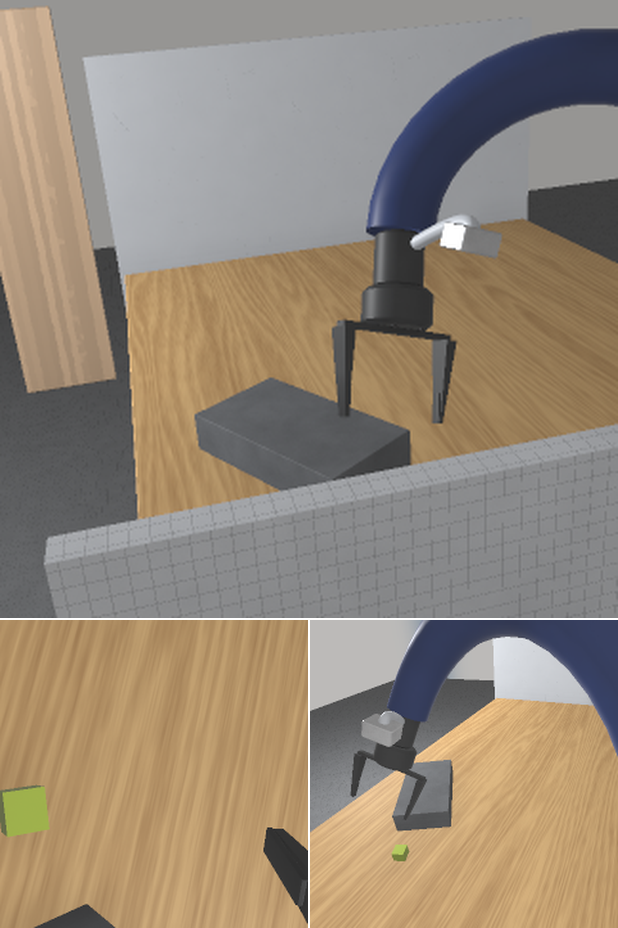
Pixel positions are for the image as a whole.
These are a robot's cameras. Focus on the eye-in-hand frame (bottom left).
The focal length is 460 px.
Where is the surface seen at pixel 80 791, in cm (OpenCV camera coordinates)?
(-5.0, 1.2, 31.0)

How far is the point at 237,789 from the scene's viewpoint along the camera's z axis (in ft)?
1.219

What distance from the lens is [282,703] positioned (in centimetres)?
39.3

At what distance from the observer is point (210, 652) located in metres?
0.359

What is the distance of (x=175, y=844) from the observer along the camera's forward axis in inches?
13.60

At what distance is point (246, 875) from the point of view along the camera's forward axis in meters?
0.376

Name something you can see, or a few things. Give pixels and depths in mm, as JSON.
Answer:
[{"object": "block", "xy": [23, 810], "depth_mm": 270}]

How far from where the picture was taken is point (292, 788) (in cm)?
39.8

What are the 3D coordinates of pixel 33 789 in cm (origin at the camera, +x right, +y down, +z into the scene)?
(-7.3, 1.0, 27.3)

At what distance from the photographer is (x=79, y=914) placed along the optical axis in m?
0.298

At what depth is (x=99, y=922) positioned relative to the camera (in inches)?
11.07
